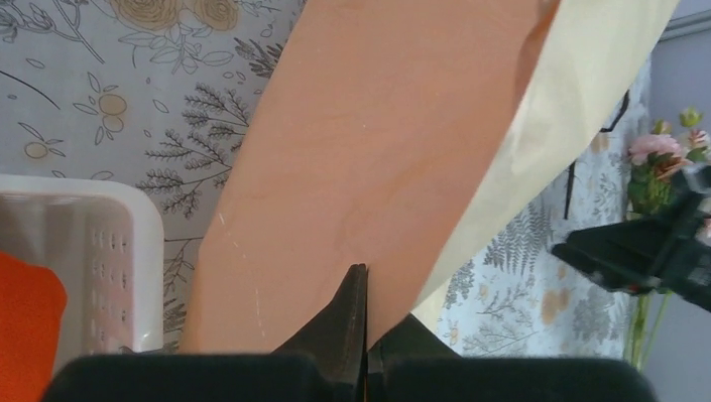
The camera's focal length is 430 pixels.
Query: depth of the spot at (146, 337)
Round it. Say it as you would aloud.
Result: seventeen centimetres
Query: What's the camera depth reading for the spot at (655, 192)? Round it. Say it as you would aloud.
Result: sixty-eight centimetres
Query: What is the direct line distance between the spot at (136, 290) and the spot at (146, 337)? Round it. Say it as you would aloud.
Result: two centimetres
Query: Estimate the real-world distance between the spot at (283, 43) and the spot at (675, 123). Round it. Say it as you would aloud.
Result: seventy-nine centimetres
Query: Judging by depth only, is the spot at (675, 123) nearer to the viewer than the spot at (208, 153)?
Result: nope
